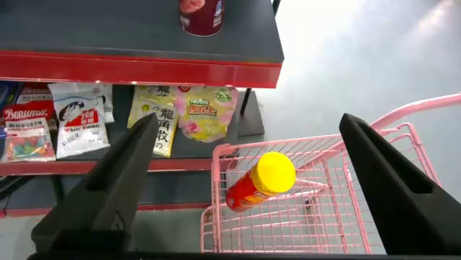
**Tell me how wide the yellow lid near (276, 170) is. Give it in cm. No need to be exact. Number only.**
6

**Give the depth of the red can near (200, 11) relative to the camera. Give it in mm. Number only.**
300

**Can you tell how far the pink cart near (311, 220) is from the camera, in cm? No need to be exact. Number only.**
112

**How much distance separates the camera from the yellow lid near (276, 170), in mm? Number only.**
378

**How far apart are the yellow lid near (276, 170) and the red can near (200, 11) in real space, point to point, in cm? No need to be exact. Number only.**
26

